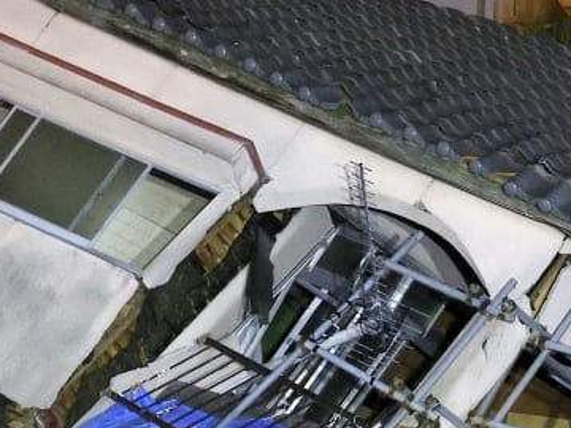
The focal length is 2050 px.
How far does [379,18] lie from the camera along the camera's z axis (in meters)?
23.1

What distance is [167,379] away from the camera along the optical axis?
1685cm

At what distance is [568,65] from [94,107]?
28.6 feet

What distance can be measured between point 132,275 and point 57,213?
0.89 metres

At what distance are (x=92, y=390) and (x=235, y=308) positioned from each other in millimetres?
1471

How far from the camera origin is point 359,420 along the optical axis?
57.4 ft

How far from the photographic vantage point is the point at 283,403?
56.3 feet

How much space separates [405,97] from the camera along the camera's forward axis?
17755 mm

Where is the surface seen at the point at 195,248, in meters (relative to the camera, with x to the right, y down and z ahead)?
(-0.74, 0.28, 16.86)

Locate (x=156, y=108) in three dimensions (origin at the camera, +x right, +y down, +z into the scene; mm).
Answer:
(-1061, -865, 16779)

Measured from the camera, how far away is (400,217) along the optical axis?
17.3 meters

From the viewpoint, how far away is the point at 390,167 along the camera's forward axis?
1649 centimetres

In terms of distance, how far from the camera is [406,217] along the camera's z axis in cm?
1680

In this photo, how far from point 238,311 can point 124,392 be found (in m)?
1.35

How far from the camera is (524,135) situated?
1790 cm

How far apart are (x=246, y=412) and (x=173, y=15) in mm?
3319

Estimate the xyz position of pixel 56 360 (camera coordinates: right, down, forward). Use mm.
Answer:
(-1878, 1202, 16687)

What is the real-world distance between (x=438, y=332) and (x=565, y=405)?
1517 millimetres
